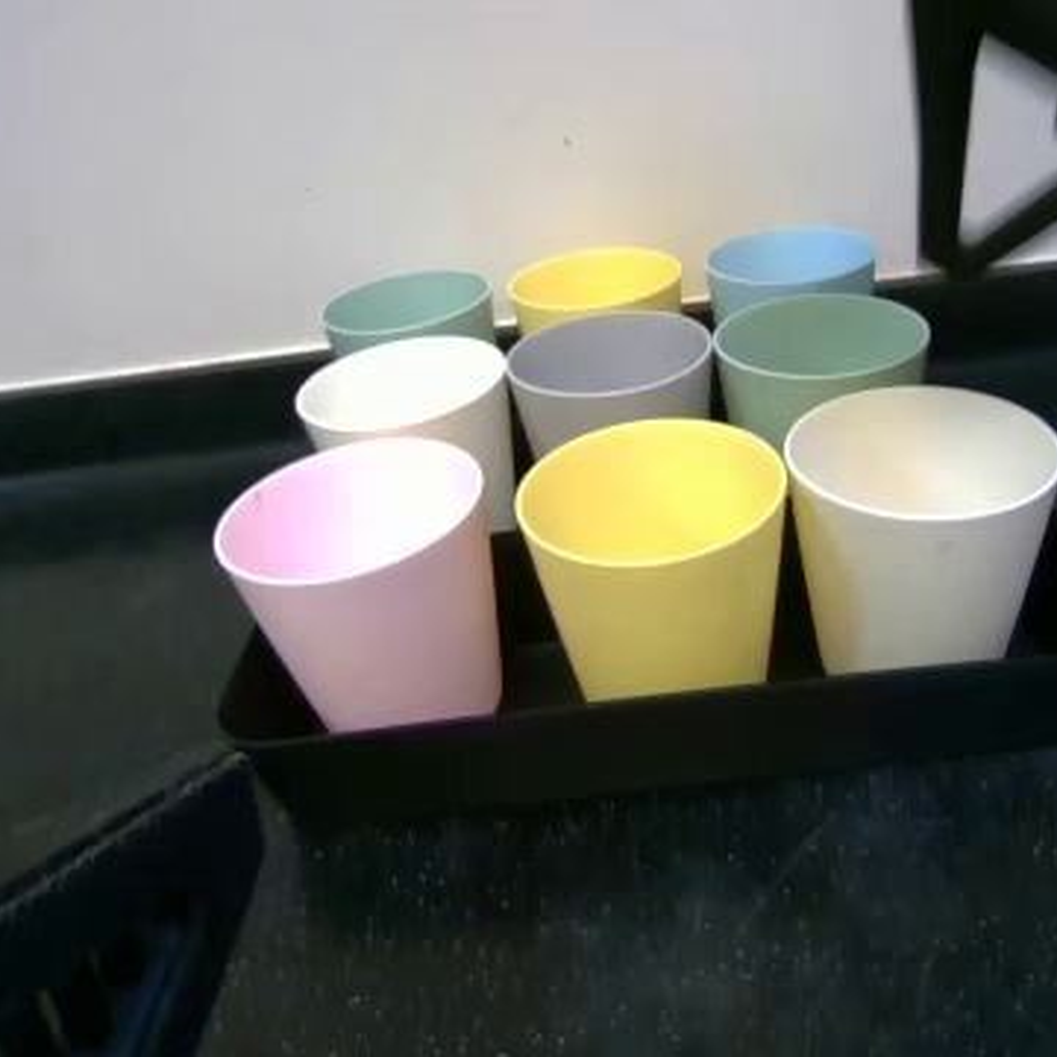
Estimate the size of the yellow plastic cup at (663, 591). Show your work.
Physical size ~ 8.3 cm
Edges: (643, 420), (675, 691)
Size in pixels = sqrt((675 - 643)**2 + (691 - 420)**2) = 273 px
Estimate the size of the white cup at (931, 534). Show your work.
Physical size ~ 8.3 cm
Edges: (918, 388), (944, 662)
Size in pixels = sqrt((944 - 918)**2 + (662 - 388)**2) = 275 px
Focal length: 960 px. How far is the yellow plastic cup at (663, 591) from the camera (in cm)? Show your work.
Distance = focal length * physical size / size in pixels = 960 * 8.3 / 273 = 29.2 cm
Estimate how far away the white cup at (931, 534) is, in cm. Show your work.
Distance = focal length * physical size / size in pixels = 960 * 8.3 / 275 = 29.0 cm
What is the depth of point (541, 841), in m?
0.279
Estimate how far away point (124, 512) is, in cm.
46.6
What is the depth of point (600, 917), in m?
0.255
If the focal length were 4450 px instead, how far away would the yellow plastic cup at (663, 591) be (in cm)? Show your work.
Distance = focal length * physical size / size in pixels = 4450 * 8.3 / 273 = 135.3 cm
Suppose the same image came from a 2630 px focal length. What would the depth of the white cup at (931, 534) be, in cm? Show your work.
Distance = focal length * physical size / size in pixels = 2630 * 8.3 / 275 = 79.4 cm
